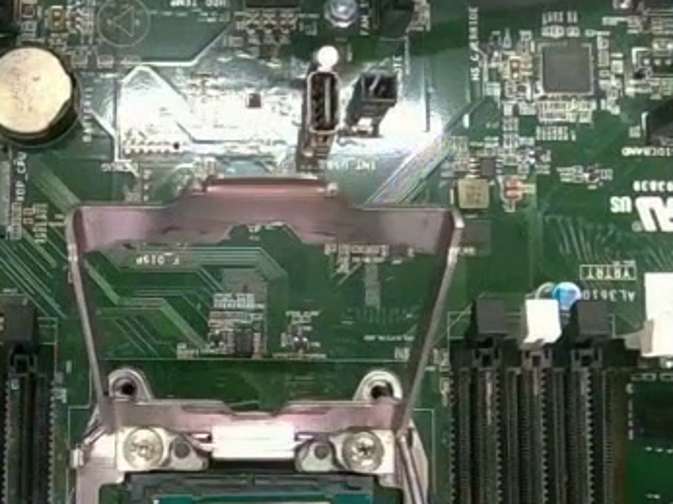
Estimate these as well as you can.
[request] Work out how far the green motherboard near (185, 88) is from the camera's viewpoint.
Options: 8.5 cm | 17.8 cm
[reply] 17.8 cm
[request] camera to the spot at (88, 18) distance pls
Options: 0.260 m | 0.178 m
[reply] 0.178 m
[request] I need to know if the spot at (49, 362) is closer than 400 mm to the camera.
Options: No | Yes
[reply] Yes
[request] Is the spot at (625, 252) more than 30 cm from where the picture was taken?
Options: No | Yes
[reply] No
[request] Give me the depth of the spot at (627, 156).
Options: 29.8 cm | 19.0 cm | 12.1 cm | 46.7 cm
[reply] 19.0 cm
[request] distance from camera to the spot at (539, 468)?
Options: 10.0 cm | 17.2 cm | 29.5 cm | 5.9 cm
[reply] 17.2 cm
